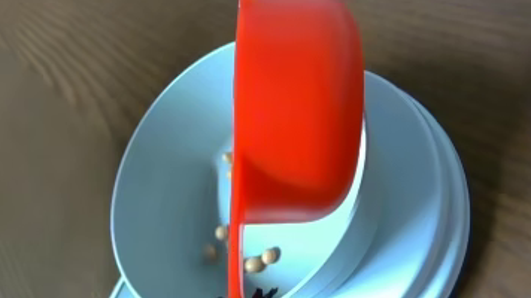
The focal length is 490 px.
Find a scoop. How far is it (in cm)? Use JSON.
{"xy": [299, 55], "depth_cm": 10.3}
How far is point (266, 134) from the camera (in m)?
0.100
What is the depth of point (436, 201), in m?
0.181
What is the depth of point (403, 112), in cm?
20.2
